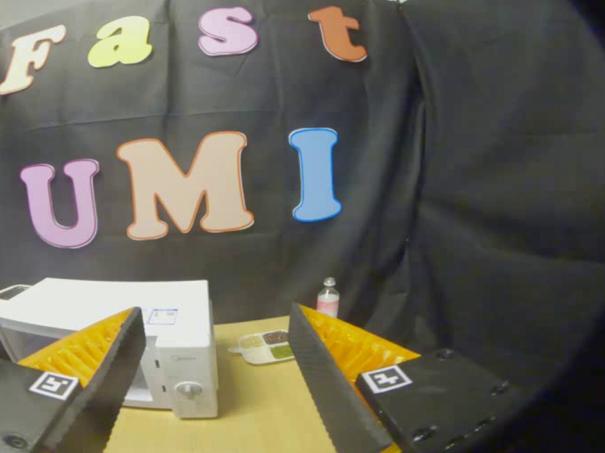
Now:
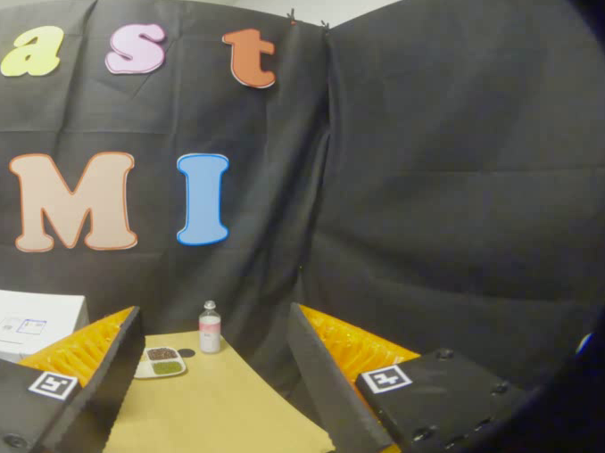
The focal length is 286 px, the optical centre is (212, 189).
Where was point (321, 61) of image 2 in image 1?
[403, 34]
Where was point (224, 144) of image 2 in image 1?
[331, 117]
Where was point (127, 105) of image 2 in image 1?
[230, 85]
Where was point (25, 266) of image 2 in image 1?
[138, 254]
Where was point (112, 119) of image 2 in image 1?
[218, 100]
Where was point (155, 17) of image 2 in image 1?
[237, 0]
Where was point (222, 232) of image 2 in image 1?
[336, 206]
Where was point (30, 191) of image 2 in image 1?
[141, 177]
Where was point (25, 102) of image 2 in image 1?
[123, 91]
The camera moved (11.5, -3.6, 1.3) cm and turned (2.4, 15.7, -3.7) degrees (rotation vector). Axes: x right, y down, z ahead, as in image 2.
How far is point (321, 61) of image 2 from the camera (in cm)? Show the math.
Same point in image 1: (403, 34)
Lens distortion: too large to triangulate
Depth by eye ≈ 97.3 cm
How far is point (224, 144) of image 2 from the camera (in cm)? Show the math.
Same point in image 1: (331, 117)
Lens distortion: too large to triangulate
Depth by eye ≈ 90.9 cm
